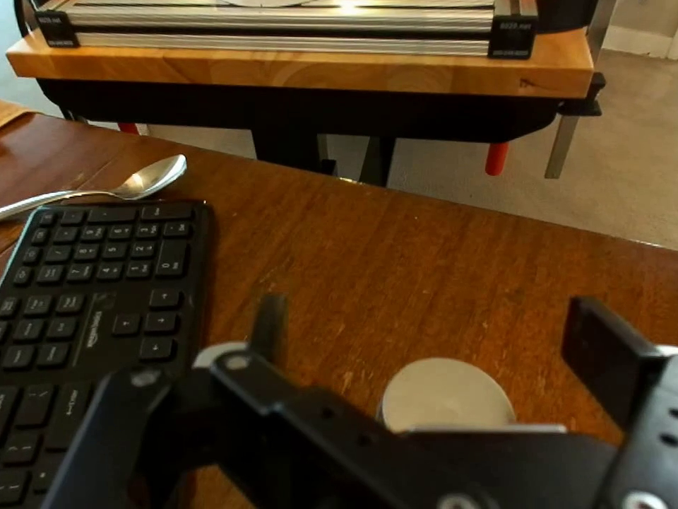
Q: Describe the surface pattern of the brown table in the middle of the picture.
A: It has a streaky wood grain in shades of reddish brown.
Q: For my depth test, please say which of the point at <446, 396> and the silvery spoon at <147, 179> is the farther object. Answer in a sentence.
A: Of the point at <446, 396> and the silvery spoon at <147, 179>, the one sitting further away is the silvery spoon.
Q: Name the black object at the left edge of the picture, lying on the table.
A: A computer keyboard
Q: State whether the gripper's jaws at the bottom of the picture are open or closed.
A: Open
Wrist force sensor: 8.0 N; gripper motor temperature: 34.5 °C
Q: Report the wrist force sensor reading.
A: 8.0 N
